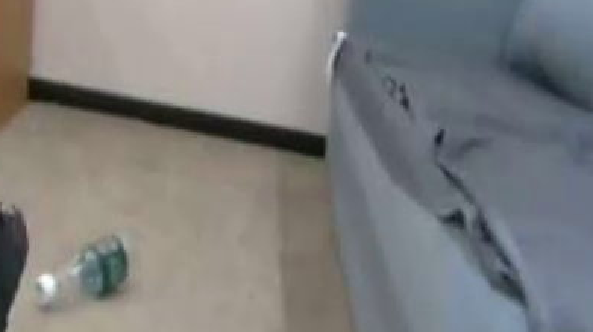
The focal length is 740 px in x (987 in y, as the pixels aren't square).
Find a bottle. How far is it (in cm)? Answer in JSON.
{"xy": [96, 273], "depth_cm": 115.9}
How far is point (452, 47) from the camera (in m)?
1.808
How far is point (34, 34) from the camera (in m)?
1.985
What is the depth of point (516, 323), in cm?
55.1
